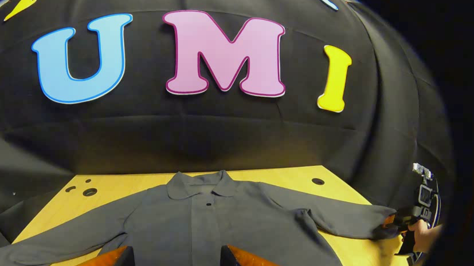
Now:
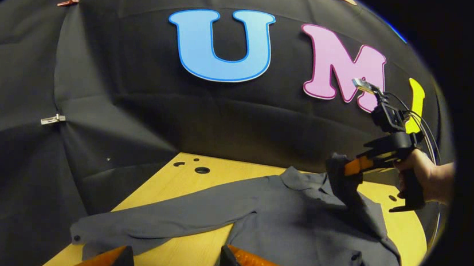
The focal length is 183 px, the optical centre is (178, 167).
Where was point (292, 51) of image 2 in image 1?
[152, 49]
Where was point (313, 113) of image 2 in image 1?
[184, 112]
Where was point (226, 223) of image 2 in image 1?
[92, 248]
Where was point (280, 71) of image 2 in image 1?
[140, 75]
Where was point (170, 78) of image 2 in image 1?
[40, 107]
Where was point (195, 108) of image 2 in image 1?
[66, 132]
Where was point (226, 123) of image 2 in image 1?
[98, 142]
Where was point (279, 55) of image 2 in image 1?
[138, 57]
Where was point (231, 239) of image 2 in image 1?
hidden
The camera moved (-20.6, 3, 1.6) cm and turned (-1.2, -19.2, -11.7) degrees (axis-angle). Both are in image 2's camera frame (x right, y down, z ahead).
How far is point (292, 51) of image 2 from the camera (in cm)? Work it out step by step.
Same point in image 1: (152, 49)
Lens distortion: too large to triangulate
Estimated depth ≈ 35.6 cm
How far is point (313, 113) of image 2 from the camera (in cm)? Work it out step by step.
Same point in image 1: (184, 112)
Lens distortion: too large to triangulate
Estimated depth ≈ 44.1 cm
